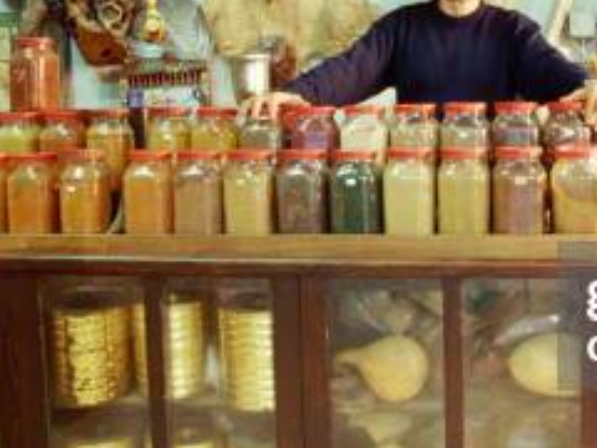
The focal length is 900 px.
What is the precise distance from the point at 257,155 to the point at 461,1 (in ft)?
3.52

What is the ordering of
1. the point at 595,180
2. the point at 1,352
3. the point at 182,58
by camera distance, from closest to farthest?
the point at 595,180 < the point at 1,352 < the point at 182,58

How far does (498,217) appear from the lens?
2029 millimetres

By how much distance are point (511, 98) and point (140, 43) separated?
183 centimetres

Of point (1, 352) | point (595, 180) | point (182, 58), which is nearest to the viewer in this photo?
point (595, 180)

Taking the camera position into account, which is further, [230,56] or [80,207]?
[230,56]

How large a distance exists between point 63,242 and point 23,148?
33 centimetres

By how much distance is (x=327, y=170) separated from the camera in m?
2.15

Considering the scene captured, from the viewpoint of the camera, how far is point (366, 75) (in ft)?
9.69

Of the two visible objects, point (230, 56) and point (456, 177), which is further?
point (230, 56)

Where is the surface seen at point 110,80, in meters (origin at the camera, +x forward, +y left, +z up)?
(4.18, 0.84, 0.65)

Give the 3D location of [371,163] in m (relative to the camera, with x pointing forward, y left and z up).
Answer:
(2.11, -0.18, 0.14)

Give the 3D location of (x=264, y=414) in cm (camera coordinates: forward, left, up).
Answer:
(227, 7, -46)

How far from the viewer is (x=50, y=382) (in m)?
2.34

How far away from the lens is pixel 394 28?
2966mm

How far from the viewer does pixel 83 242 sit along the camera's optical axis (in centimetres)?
225

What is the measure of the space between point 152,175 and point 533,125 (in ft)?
3.01

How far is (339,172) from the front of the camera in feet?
6.93

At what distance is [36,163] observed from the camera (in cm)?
230

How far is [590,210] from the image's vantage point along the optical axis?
1.97m

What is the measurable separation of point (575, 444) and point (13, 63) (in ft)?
6.02

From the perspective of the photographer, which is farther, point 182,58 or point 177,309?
point 182,58

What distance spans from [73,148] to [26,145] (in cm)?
13
